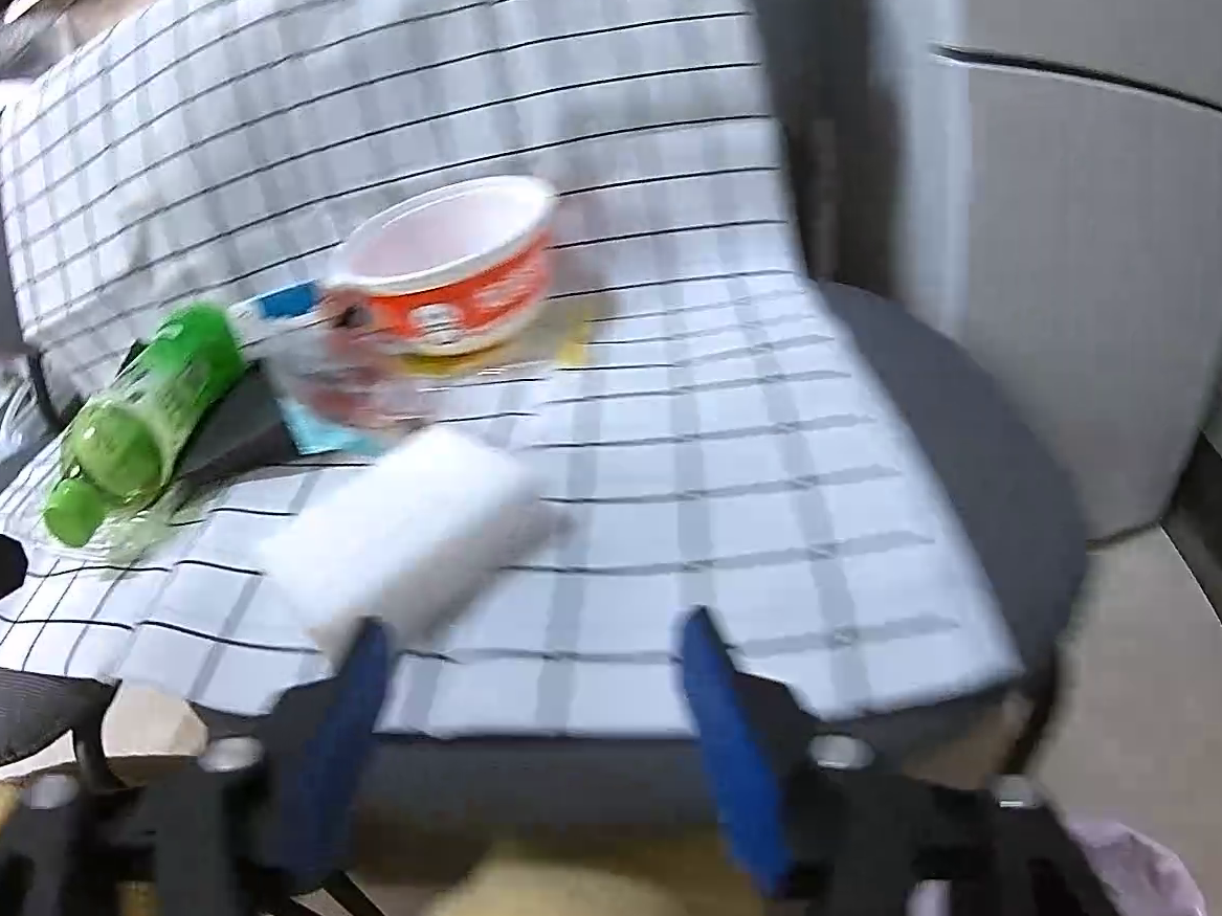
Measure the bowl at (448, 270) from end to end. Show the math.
Actual size ≈ 12.1 cm
Opposite edges: (355, 299), (549, 242)
Size in pixels = √((549 − 355)² + (299 − 242)²) = 202 px
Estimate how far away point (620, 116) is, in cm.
39.3
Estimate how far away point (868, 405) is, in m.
0.272
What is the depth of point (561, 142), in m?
0.409
